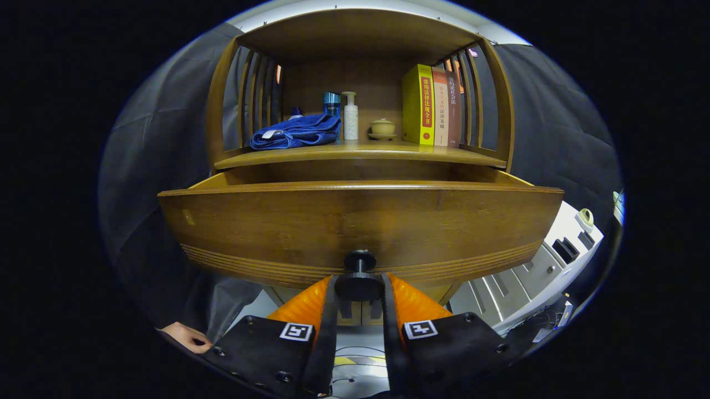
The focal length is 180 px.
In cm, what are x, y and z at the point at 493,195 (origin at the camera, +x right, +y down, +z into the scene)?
(12.9, -1.3, 14.1)

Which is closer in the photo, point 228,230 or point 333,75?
point 228,230

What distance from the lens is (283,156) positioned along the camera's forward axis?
258 millimetres

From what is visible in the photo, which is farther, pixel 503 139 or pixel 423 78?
pixel 423 78

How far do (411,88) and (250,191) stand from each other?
1.827 ft

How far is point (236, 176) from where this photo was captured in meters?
0.30

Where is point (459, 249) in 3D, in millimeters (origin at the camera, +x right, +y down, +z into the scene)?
(104, 51, 168)

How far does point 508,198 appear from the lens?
0.14 meters

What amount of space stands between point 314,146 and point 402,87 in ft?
1.51

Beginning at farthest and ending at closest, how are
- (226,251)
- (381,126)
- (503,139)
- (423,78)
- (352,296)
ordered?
(381,126), (423,78), (503,139), (226,251), (352,296)

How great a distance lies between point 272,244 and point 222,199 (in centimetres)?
7.3

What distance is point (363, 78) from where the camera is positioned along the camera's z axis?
1.683ft

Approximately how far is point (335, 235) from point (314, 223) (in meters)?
0.02

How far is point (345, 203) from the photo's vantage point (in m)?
0.14

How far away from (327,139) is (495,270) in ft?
1.39

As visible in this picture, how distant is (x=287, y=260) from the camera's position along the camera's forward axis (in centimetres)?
16.9

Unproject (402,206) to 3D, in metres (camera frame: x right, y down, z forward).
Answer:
(0.035, 0.000, 0.147)

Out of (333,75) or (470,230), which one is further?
(333,75)

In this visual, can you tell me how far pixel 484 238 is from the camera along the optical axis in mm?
163

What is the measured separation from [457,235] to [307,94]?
72.0cm

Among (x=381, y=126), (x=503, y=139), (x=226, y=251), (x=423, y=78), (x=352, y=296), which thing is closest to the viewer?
(x=352, y=296)

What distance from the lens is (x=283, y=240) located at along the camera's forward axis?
0.522 ft

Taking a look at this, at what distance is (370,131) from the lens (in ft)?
1.98
